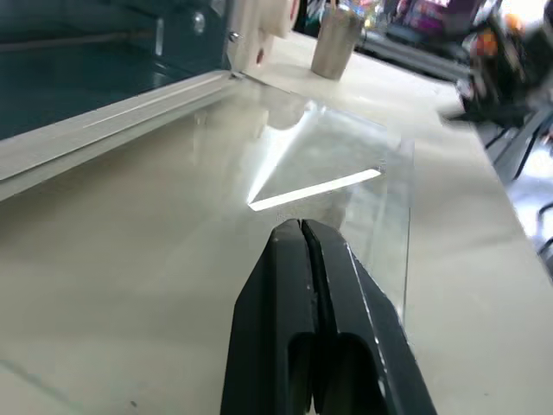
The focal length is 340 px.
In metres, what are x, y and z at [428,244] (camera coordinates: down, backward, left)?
(0.024, -0.226, -0.101)

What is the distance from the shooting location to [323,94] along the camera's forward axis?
435 millimetres

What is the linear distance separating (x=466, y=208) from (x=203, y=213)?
21.4 centimetres

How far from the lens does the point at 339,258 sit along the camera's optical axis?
0.07 metres

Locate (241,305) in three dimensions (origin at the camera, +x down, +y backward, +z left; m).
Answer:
(0.019, -0.068, 0.007)

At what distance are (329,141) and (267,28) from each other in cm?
11.7

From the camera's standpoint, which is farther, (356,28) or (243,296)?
(356,28)

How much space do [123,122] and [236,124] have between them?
105 millimetres

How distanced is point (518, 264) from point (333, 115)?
0.22m

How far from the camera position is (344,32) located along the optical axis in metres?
0.46

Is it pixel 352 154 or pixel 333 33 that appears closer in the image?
pixel 352 154

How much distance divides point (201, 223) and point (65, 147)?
0.244 ft

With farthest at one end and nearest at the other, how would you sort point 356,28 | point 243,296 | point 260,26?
1. point 356,28
2. point 260,26
3. point 243,296

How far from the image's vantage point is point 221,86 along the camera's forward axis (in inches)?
12.12

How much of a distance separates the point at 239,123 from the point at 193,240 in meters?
0.14

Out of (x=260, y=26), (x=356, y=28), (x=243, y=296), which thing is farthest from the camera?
(x=356, y=28)

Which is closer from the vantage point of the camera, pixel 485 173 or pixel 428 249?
pixel 428 249

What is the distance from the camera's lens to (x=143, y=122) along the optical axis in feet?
0.68

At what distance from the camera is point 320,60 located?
1.607ft

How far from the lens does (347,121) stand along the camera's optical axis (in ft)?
1.19

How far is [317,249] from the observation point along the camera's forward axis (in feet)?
0.24

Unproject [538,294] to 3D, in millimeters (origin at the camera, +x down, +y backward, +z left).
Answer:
(55, -216, -168)

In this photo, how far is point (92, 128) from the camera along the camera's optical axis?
167 millimetres
